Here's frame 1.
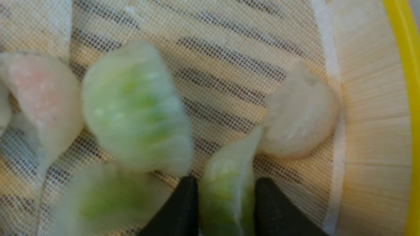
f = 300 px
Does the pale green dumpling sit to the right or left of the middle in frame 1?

Left

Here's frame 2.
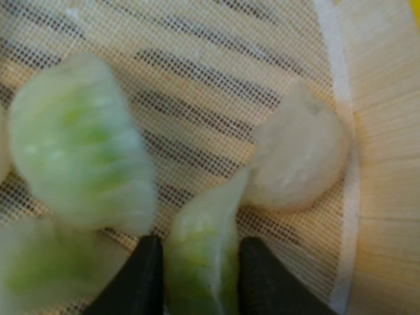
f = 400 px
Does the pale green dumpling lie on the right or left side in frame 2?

Left

